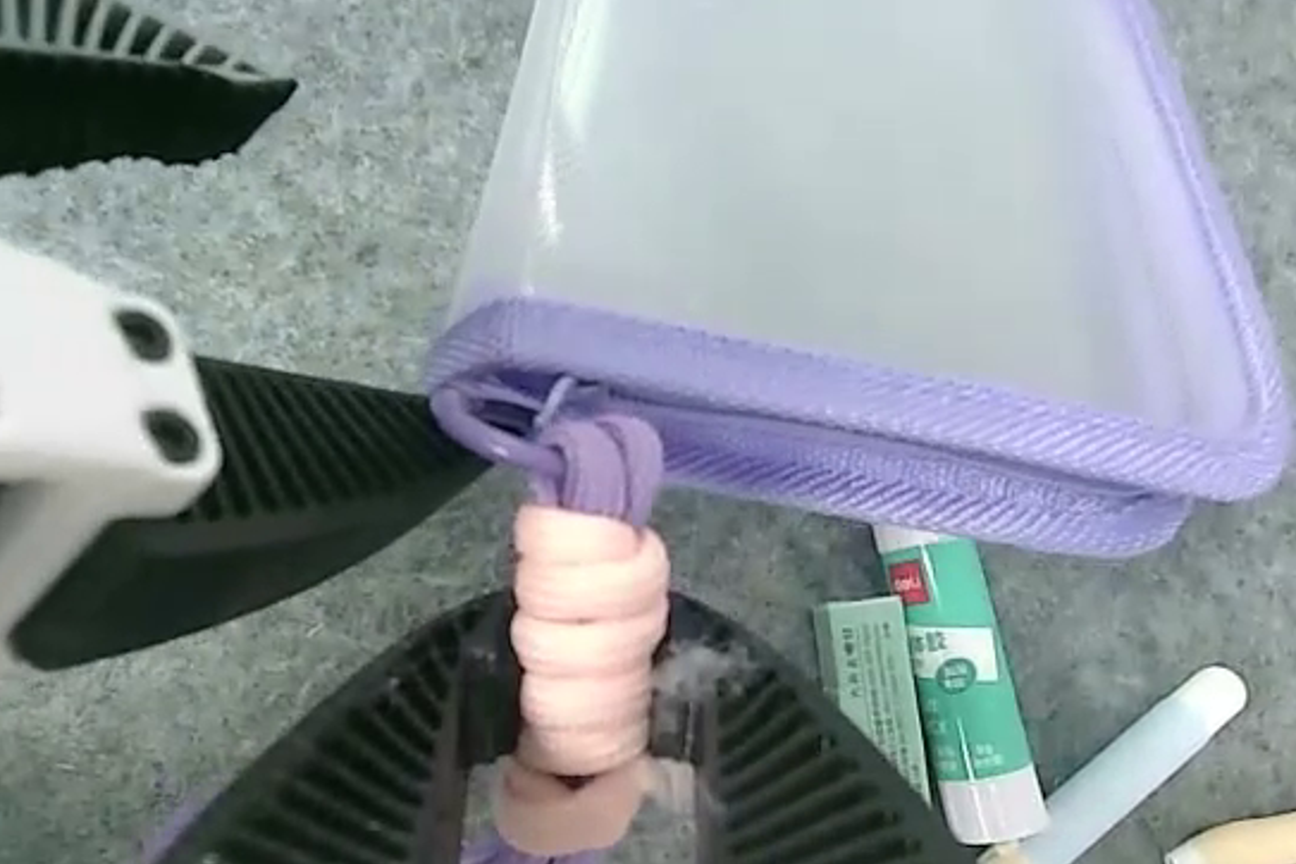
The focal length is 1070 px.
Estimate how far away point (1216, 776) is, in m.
0.24
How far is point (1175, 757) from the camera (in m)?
0.23
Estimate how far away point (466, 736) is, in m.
0.11
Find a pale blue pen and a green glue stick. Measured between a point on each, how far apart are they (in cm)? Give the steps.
Pale blue pen: at (1149, 753), depth ≈ 23.5 cm
Green glue stick: at (970, 705), depth ≈ 21.8 cm
Difference across the image ≈ 4.6 cm
Depth difference = 23.5 - 21.8 = 1.7 cm
Straight-line distance = √(difference across the image² + depth difference²) = √(4.6² + 1.7²) = 4.9 cm
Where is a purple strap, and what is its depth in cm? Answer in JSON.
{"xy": [614, 454], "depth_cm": 12.4}
